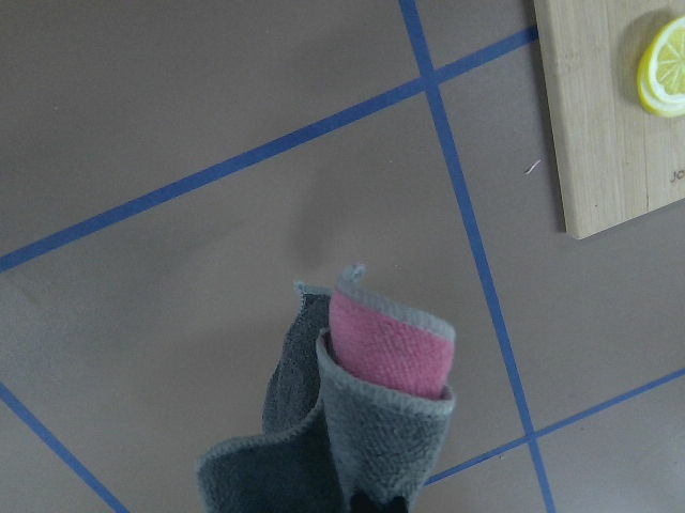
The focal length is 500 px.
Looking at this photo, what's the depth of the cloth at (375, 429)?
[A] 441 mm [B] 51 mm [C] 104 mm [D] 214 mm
C
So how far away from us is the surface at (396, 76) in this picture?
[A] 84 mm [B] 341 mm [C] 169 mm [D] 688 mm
B
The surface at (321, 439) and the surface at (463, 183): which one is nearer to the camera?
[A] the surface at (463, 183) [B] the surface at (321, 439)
B
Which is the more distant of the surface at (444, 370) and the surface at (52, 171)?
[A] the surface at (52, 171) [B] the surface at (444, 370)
A
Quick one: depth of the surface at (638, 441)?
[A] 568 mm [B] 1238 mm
A
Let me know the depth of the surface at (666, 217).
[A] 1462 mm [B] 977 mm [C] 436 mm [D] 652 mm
C
